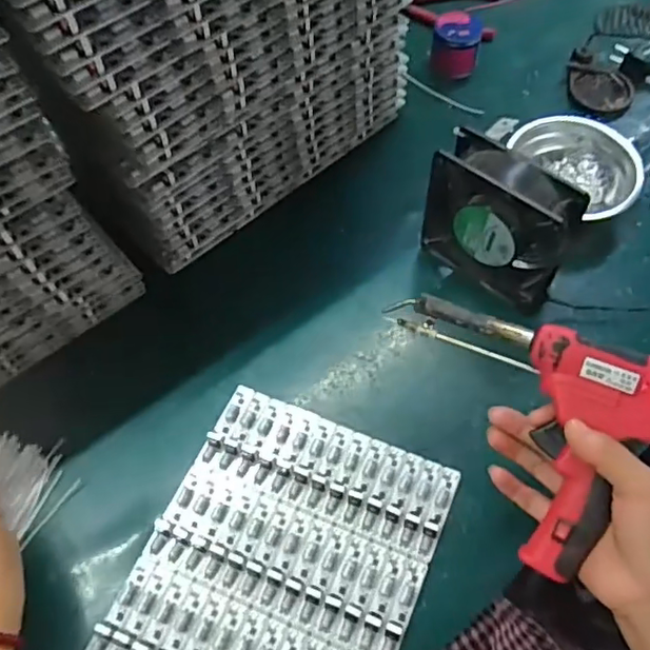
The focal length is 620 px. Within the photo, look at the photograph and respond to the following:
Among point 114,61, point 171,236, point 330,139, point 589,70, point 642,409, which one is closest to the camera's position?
point 642,409

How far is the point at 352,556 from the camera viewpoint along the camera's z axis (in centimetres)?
44.0

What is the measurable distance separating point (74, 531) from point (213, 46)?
1.193 ft

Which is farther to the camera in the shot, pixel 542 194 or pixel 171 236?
pixel 171 236

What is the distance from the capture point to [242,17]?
18.00 inches

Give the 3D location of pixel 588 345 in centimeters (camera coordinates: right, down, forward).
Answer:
(16.2, 1.3, 37.2)

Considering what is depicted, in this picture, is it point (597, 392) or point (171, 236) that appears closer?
point (597, 392)

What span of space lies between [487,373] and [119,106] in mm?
341

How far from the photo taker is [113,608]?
1.409 ft

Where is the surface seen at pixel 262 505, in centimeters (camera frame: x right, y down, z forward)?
(-4.6, 13.7, 46.4)

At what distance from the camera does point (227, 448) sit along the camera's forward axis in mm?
486

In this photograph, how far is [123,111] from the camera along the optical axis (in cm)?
43.5

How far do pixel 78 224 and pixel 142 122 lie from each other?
0.291ft

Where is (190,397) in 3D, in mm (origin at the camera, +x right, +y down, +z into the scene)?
(-110, 61, 517)

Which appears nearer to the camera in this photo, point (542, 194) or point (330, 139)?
point (542, 194)

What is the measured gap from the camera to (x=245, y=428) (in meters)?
0.496

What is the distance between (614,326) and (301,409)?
290 millimetres

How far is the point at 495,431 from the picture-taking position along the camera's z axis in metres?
0.426

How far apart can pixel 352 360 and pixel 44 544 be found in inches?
10.87

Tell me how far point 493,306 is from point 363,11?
0.275 m

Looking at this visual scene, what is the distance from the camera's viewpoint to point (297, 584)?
423 millimetres

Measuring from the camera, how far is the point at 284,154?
591mm

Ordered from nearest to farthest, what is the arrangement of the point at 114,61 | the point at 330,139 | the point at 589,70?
the point at 114,61, the point at 330,139, the point at 589,70
